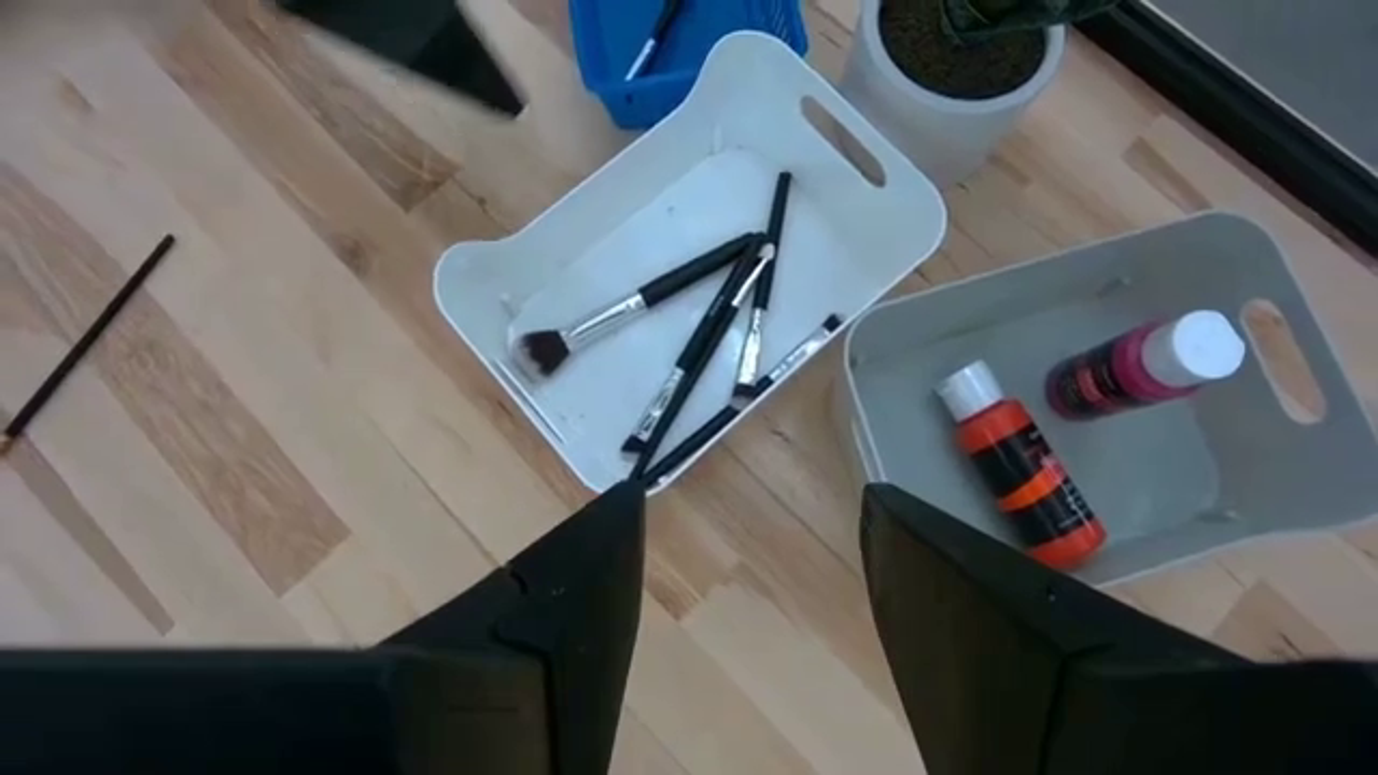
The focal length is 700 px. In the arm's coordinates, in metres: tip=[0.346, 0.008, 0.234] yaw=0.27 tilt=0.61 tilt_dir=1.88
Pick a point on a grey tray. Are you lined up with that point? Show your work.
Grey tray: pixel (1269, 506)
Where the gripper would land if lowered vertically: (726, 551)
Gap right in the picture ≈ 0.247 m
Gap up in the picture ≈ 0.019 m
Picture right, in the arm's axes = (cos(yaw), sin(yaw)) = (cos(0.27), sin(0.27)) = (0.964, 0.267)
Picture up, in the arm's axes = (-sin(yaw), cos(yaw)) = (-0.267, 0.964)
Move = gap right * picture right + gap up * picture up = 0.247 * (0.964, 0.267) + 0.019 * (-0.267, 0.964) = (0.233, 0.084) m
Goal = tip + move = (0.346, 0.008) + (0.233, 0.084) = (0.579, 0.092) m
Distance to move = sqrt(0.233^2 + 0.084^2) = 0.248 m
Lined up (within 0.02 m)? 0.248 >= 0.02, so no
